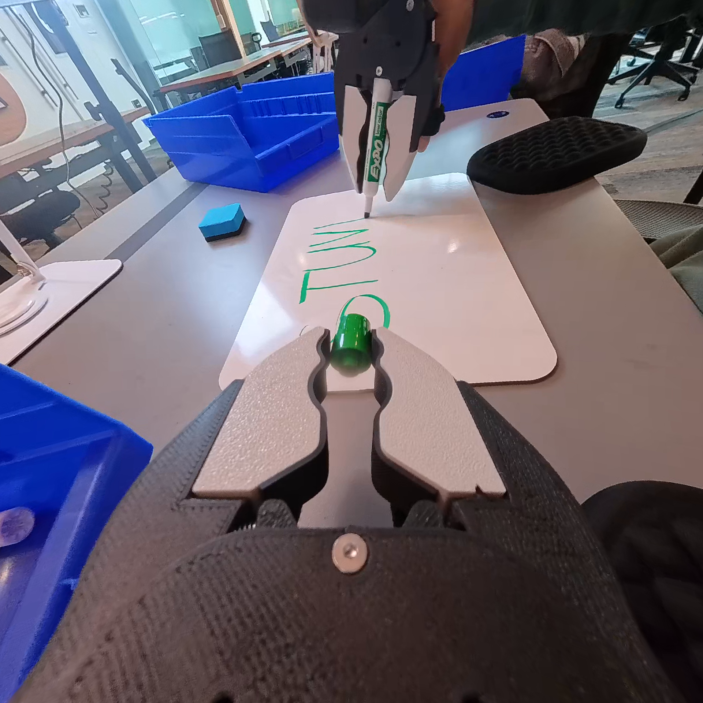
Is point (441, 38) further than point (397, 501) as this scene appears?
Yes

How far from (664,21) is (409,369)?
1.402ft

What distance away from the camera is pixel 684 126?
1918 mm

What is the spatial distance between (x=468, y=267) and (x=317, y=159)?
40.1cm

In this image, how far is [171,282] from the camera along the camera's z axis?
0.334 meters

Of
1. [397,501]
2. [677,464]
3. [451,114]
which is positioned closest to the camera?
[397,501]

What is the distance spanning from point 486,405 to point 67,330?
40.4cm

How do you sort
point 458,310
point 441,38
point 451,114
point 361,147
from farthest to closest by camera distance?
point 451,114, point 361,147, point 441,38, point 458,310

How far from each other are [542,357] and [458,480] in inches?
6.01

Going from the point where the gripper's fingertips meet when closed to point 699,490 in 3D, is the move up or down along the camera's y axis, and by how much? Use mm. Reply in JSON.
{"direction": "down", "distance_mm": 64}

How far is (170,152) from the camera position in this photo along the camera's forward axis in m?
0.542

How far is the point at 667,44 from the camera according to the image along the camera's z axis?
225.8 cm

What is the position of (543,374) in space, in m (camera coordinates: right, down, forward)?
(0.114, 0.013, 0.176)

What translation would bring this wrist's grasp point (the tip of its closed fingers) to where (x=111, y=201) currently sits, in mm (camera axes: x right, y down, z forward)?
(-2305, -1435, 2689)

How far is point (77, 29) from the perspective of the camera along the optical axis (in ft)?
11.861

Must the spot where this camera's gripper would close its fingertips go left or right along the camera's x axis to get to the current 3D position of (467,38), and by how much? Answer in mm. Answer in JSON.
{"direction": "right", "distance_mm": 105}

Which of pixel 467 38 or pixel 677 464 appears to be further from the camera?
pixel 467 38

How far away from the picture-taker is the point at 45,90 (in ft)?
11.638

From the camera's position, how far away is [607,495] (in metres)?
0.124

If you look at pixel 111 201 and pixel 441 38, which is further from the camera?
pixel 111 201

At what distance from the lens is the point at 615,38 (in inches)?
26.08

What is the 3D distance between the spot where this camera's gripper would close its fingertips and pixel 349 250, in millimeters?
188

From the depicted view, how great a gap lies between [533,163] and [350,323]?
32.1 cm

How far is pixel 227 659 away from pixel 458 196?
39.5 centimetres

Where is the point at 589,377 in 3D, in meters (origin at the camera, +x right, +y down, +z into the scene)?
(0.138, 0.015, 0.171)

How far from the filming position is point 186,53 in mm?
4353

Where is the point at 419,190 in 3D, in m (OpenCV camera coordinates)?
(0.084, -0.200, 0.366)
